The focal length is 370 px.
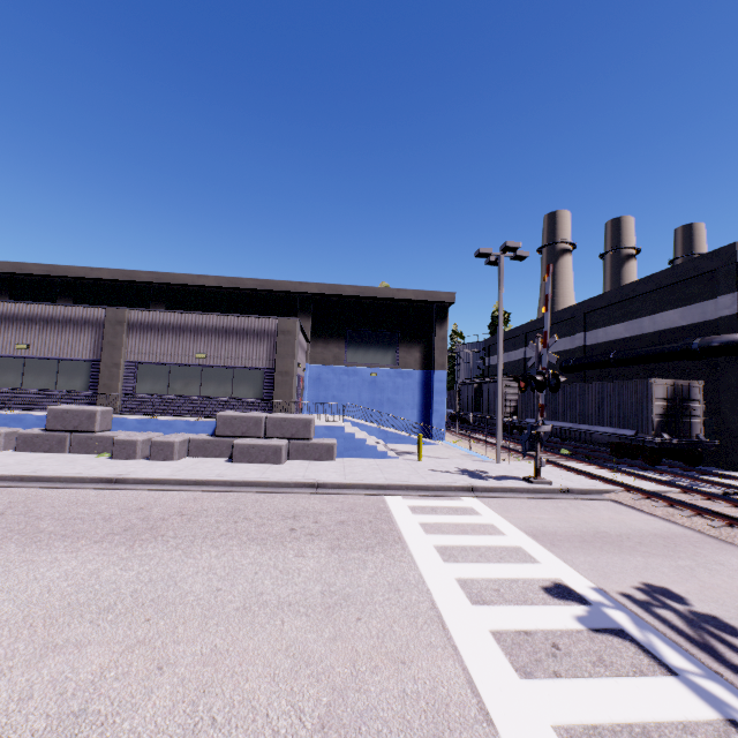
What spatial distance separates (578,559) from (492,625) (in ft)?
10.9

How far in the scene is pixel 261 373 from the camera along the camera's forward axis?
1819 centimetres

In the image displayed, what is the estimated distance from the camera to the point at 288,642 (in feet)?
14.5

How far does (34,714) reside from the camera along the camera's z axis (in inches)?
130

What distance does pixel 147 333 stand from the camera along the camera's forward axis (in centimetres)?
1773

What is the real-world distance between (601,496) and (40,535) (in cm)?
1493

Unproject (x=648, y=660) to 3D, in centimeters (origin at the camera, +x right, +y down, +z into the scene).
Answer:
(332, 346, 439)

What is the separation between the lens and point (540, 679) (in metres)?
4.00

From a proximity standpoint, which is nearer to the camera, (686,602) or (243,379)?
(686,602)

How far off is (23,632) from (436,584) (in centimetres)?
546

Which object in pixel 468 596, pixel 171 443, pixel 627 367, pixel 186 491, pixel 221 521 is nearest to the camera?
pixel 468 596

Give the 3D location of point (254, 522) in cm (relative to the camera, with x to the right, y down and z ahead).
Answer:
(-263, 352, 845)

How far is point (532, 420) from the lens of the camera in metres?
26.5

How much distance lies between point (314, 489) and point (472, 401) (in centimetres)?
2883

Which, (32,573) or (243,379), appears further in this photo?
(243,379)

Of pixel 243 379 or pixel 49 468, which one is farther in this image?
pixel 243 379

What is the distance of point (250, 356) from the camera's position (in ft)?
59.3

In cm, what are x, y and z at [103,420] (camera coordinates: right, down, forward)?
(-1082, 209, 1502)

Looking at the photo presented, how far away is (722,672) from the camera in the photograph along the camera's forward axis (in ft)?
13.9

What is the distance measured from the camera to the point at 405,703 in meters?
3.60

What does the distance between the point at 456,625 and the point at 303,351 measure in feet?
68.0

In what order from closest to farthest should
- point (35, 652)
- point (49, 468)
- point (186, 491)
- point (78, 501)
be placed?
point (35, 652), point (78, 501), point (186, 491), point (49, 468)

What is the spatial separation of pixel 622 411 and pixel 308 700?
65.0 feet
